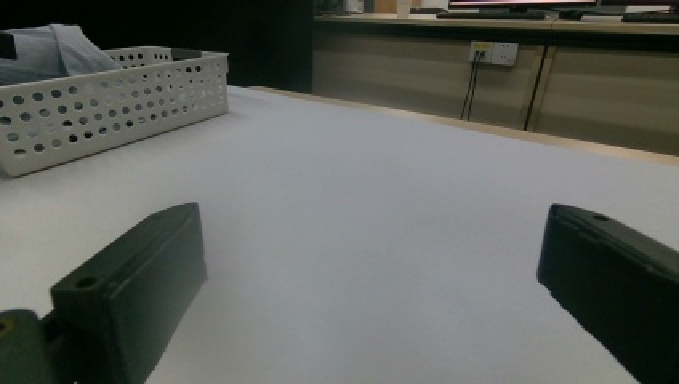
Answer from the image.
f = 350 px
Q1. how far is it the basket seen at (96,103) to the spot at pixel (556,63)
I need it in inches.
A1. 55.8 in

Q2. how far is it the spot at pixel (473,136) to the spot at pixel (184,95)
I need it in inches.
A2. 14.4 in

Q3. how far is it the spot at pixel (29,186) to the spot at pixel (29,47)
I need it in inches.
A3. 6.6 in

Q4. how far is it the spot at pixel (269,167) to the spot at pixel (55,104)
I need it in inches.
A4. 8.5 in

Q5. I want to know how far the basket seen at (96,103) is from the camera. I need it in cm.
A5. 36.6 cm

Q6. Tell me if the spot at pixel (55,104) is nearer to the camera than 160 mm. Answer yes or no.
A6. No

